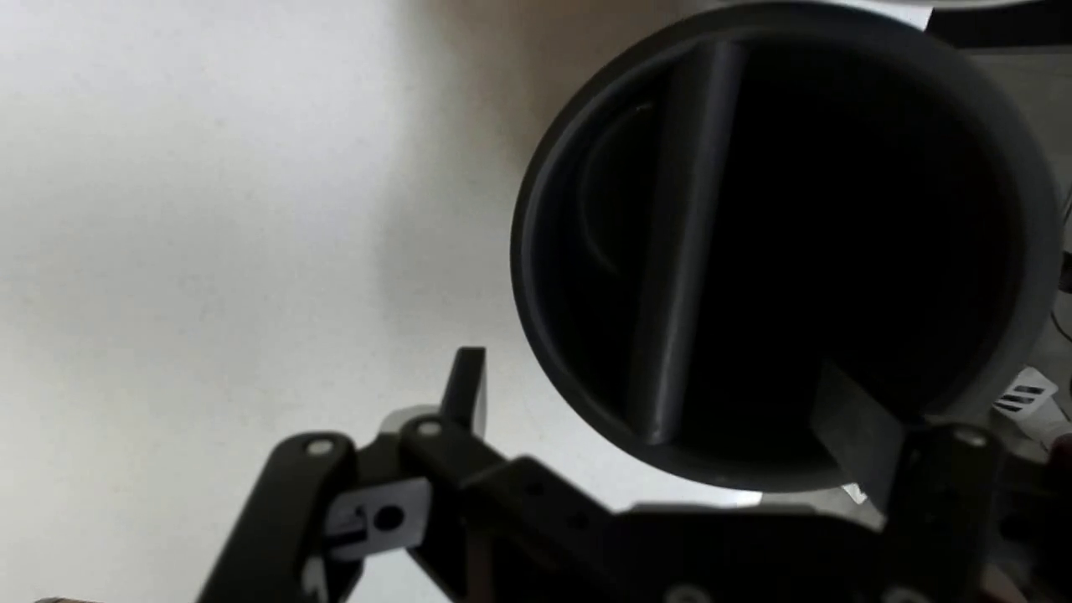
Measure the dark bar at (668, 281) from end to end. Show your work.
Physical size ≈ 14.9 cm
Endpoints: (640, 439), (712, 44)
Size in the image = sqrt((712 - 640)^2 + (439 - 44)^2) = 402 px
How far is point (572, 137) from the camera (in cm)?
22.2
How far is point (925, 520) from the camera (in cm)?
8.6
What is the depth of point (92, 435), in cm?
43.2
